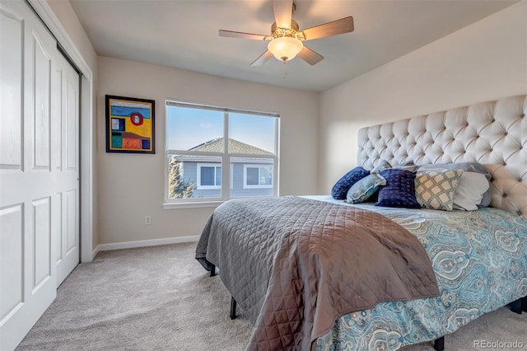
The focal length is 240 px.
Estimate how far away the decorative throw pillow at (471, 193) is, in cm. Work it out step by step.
Endpoints: (470, 171), (470, 211)
Physical span ≈ 29.9 cm
Apparent span = 211 - 171 = 40 px
Distance from the camera = focal length · physical span / apparent span = 240 · 29.9 / 40 = 179.4 cm
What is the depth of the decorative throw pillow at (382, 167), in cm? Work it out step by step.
Endpoints: (370, 172), (390, 163)
Physical span ≈ 24.5 cm
Apparent span = √((390 - 370)² + (172 - 163)²) = 22 px
Distance from the camera = focal length · physical span / apparent span = 240 · 24.5 / 22 = 267.3 cm
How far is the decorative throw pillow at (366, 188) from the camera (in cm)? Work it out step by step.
Endpoints: (347, 203), (380, 175)
Physical span ≈ 38.8 cm
Apparent span = √((380 - 347)² + (203 - 175)²) = 43 px
Distance from the camera = focal length · physical span / apparent span = 240 · 38.8 / 43 = 216.6 cm
